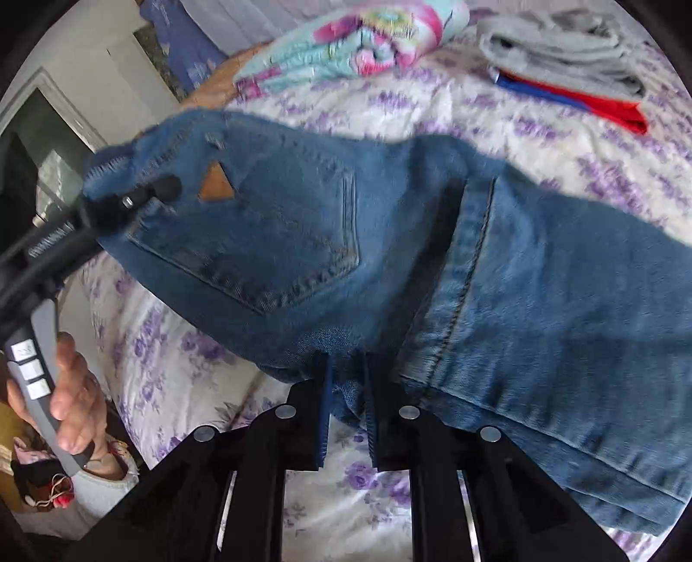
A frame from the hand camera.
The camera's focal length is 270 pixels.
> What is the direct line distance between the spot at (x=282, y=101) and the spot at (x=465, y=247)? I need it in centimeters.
41.8 centimeters
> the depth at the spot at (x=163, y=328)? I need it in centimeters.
18.9 centimeters
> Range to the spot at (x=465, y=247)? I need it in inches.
4.5 inches
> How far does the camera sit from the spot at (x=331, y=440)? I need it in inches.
4.8 inches
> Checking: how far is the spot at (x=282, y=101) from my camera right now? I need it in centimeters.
35.1 centimeters
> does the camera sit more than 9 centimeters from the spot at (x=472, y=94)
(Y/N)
Y
